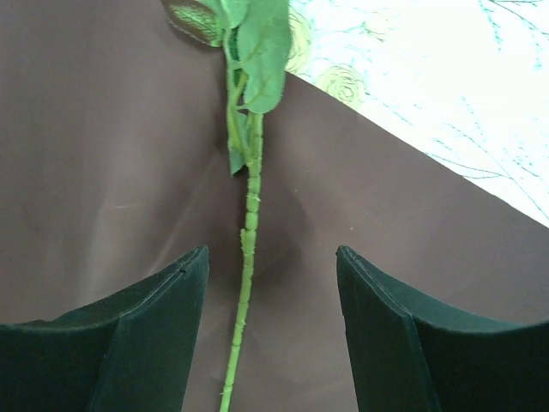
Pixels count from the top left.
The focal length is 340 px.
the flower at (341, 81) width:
2.5 centimeters
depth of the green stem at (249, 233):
17.5 centimeters
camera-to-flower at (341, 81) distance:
17.7 centimeters
